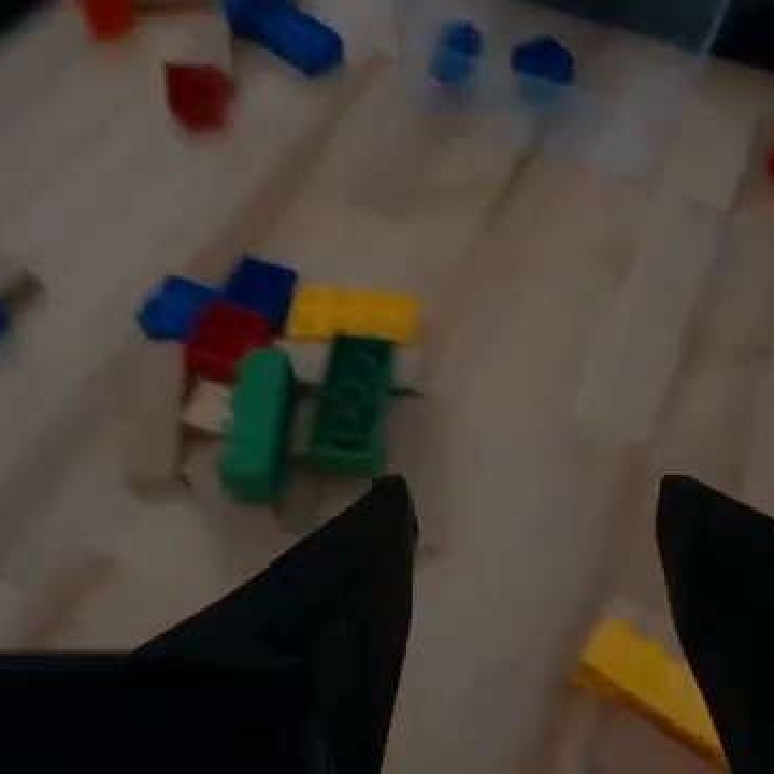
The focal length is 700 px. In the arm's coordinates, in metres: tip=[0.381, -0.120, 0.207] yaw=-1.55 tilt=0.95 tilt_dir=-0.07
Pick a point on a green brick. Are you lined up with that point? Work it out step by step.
Green brick: pixel (263, 396)
Going straight down, the gripper lands at: (443, 730)
Gap right in the picture ≈ -0.086 m
Gap up in the picture ≈ 0.125 m
Picture right, in the arm's axes = (cos(yaw), sin(yaw)) = (cos(-1.55), sin(-1.55)) = (0.021, -1.000)
Picture up, in the arm's axes = (-sin(yaw), cos(yaw)) = (1.000, 0.021)
Move = gap right × picture right + gap up × picture up = -0.086 × (0.021, -1.000) + 0.125 × (1.000, 0.021) = (0.123, 0.089) m
New position = tip + move = (0.381, -0.120) + (0.123, 0.089) = (0.504, -0.031) m
Distance to move = √(0.123² + 0.089²) = 0.152 m
Lined up (within 0.02 m)? 0.152 ≥ 0.02, so no
